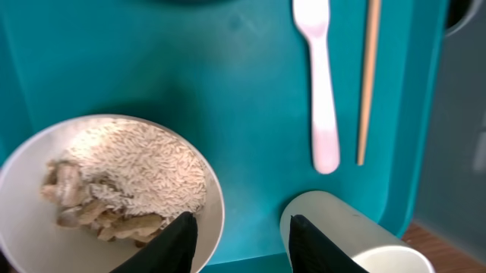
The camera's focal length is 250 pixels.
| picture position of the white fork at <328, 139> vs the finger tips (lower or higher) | Higher |
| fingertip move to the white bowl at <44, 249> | Left by 125 mm; down by 59 mm; forward by 36 mm |
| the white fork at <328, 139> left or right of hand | Right |
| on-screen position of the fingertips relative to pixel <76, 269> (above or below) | Above |
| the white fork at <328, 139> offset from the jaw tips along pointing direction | 99 mm |
